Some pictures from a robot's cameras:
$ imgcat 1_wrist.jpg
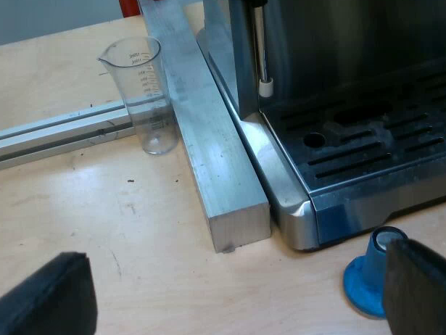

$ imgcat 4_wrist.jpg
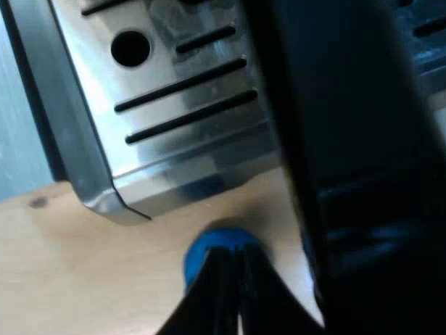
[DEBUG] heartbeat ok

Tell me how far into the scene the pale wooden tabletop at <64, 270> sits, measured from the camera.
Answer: Around 26.6 cm
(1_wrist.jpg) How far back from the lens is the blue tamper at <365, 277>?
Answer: Around 32.5 cm
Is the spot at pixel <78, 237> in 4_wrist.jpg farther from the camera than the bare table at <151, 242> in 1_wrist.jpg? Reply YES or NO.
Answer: NO
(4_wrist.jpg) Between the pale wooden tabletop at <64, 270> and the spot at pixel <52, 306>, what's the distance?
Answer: Around 2.2 cm
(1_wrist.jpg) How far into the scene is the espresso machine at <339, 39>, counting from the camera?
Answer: Around 39.5 cm
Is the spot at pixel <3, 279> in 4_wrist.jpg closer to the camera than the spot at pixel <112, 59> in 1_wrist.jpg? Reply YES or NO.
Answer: YES
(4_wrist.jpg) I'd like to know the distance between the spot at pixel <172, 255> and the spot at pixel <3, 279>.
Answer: Around 10.5 cm
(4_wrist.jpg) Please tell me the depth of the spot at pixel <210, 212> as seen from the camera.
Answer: Around 25.9 cm
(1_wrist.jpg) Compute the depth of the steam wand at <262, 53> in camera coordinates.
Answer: Around 37.3 cm
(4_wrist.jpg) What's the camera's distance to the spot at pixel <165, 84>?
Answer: Around 20.7 cm
